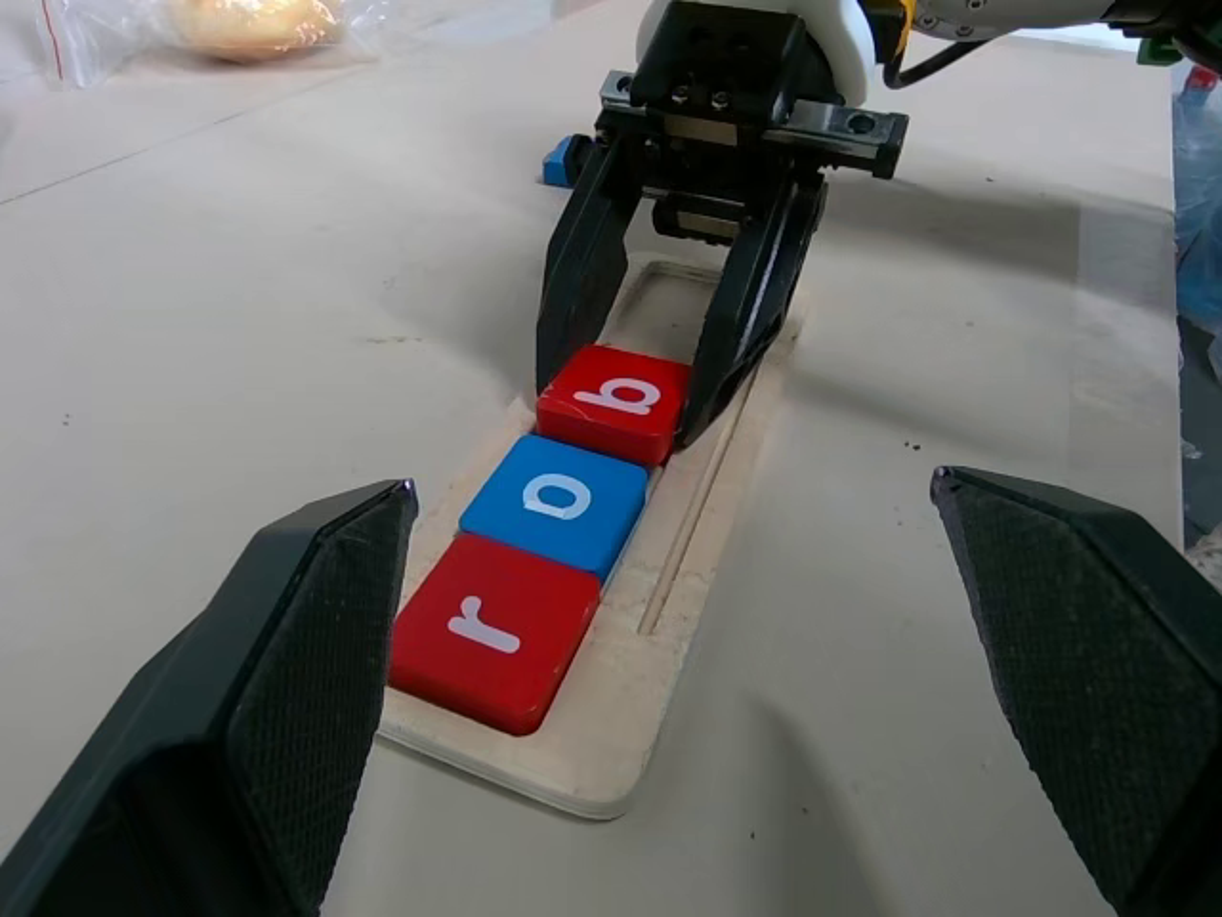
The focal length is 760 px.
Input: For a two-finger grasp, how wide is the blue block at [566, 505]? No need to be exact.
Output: 0.03 metres
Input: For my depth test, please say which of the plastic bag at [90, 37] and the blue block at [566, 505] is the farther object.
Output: The plastic bag
